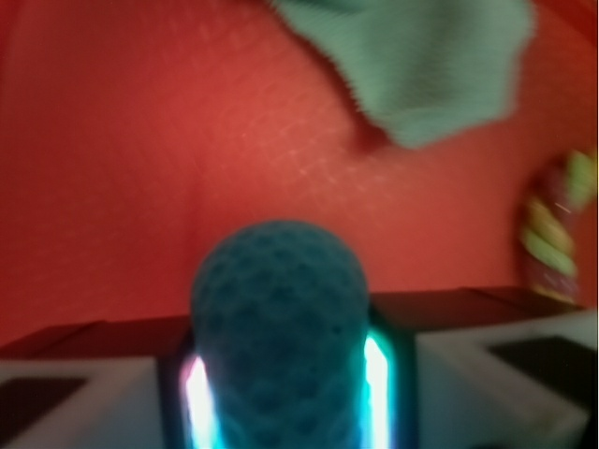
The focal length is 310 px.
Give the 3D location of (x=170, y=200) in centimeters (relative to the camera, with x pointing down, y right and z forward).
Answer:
(-1.1, -4.4, 11.9)

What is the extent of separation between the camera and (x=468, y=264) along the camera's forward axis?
126 mm

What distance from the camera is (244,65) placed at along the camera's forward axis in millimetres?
110

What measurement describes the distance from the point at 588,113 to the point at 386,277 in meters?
0.112

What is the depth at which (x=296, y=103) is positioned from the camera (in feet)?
0.369

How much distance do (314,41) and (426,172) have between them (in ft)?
0.211

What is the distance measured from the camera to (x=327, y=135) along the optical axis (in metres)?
0.115

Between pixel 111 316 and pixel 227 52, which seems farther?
pixel 111 316

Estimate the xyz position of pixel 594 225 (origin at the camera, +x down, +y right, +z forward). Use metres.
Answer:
(-0.001, 0.139, 0.123)

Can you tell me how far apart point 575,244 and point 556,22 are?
3.71 inches

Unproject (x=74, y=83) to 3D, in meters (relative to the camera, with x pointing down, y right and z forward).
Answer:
(-0.055, -0.079, 0.110)

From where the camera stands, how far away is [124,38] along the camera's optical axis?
0.107 m

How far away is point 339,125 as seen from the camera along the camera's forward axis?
0.114 metres

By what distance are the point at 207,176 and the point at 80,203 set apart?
0.053 m

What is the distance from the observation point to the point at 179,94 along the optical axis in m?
0.111

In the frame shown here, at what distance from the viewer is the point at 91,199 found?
0.119 metres

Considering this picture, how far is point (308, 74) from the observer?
111mm

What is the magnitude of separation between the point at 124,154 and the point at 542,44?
0.170 metres

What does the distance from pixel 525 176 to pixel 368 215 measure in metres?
0.067
